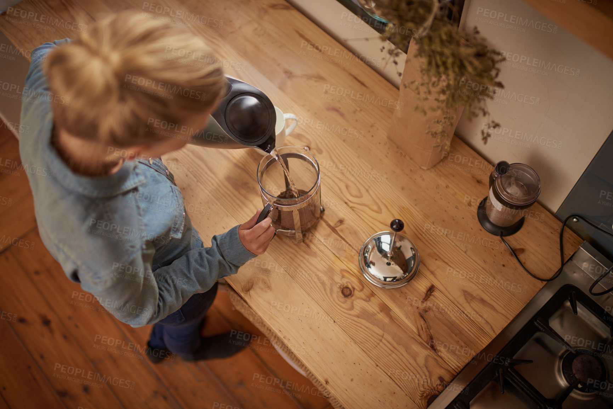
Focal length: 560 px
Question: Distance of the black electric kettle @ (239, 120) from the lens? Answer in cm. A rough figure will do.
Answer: 97 cm.

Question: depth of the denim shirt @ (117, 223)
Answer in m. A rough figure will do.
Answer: 0.80 m.

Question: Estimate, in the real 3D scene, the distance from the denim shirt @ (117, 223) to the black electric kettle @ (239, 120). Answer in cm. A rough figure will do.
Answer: 29 cm.

